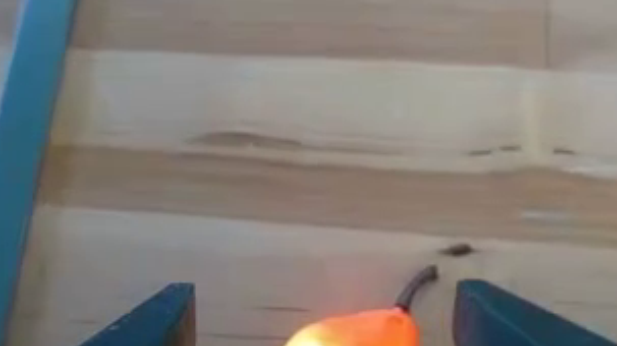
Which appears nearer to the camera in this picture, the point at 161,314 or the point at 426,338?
the point at 161,314

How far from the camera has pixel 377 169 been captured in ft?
0.518

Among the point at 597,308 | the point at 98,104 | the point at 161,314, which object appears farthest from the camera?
the point at 98,104

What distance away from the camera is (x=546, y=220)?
0.152m

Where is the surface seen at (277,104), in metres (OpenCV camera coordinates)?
(-0.008, -0.017, 0.164)

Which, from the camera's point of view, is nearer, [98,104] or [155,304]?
[155,304]

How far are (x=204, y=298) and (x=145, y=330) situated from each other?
69mm

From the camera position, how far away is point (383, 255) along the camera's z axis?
0.498 ft

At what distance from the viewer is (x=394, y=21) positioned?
0.553 feet

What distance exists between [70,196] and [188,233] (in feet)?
0.105

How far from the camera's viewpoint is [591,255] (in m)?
0.149

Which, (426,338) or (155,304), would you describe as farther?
(426,338)

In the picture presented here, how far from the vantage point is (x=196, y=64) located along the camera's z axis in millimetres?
169

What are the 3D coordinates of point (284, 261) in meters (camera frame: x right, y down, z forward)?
(-0.006, 0.021, 0.152)

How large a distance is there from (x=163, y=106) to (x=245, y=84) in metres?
0.021

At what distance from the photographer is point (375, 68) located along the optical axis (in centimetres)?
16.5

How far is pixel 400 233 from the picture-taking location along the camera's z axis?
15.3 cm

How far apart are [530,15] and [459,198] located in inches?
1.99

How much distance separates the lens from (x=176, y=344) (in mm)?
85

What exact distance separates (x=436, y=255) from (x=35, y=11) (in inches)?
4.85

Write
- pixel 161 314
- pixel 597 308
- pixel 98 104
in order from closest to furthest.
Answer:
pixel 161 314
pixel 597 308
pixel 98 104

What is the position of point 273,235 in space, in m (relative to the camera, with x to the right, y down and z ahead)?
(-0.008, 0.015, 0.154)

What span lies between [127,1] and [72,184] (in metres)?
0.052
